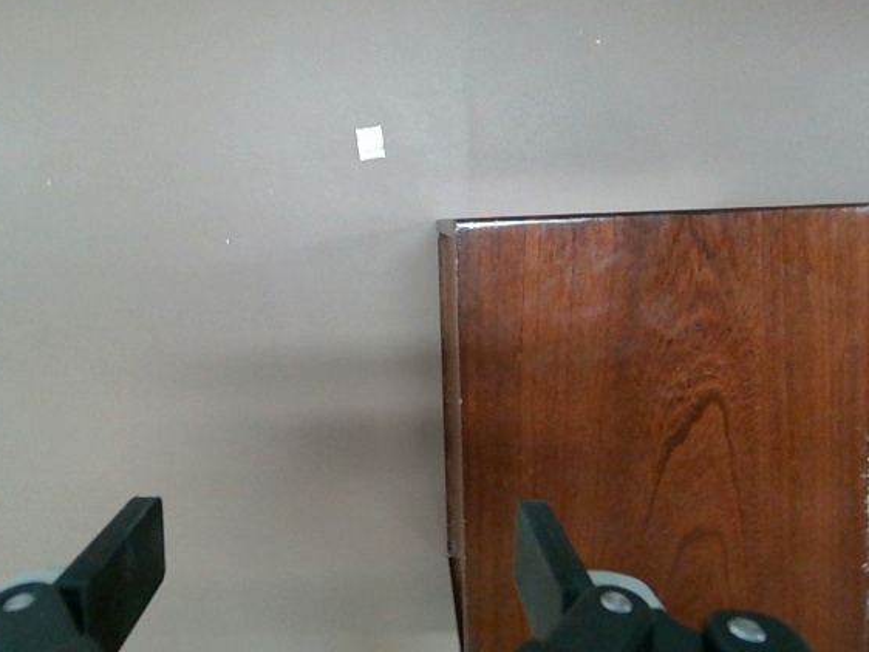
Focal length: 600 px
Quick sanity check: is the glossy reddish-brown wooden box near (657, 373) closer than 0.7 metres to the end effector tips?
yes
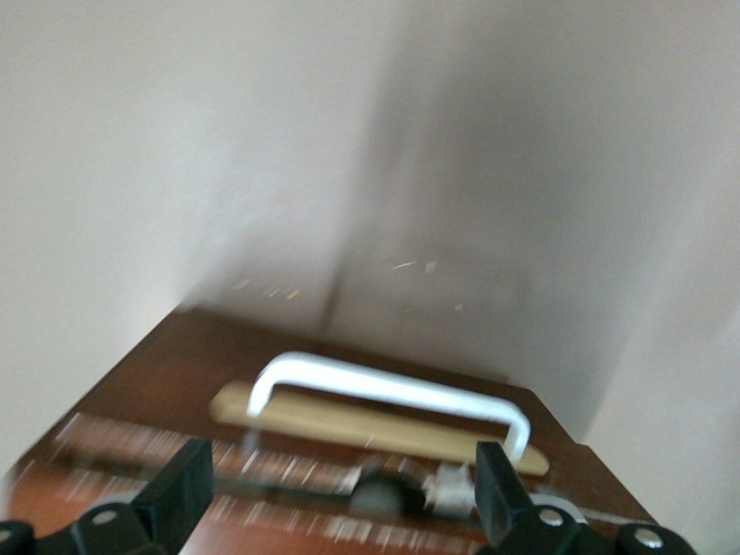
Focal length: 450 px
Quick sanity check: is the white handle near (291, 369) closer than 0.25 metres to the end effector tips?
yes
